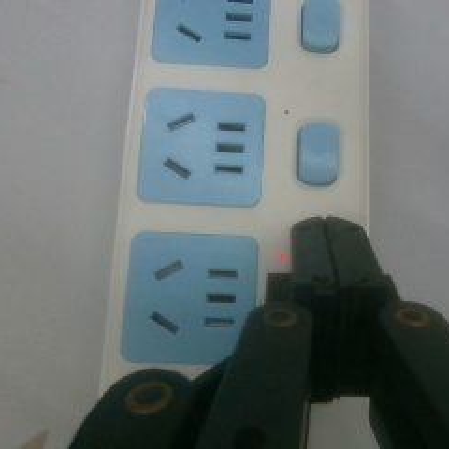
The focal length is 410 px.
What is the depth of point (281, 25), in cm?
12.5
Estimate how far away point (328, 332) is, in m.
0.079
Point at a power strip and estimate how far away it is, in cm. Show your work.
Pixel: (246, 159)
Endpoints: (122, 183), (367, 207)
Apparent size = sqrt((367 - 122)^2 + (207 - 183)^2) = 246 px
True size ≈ 6.9 cm
Distance = focal length * true size / apparent size = 410 * 6.9 / 246 = 11.5 cm
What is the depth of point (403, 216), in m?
0.147
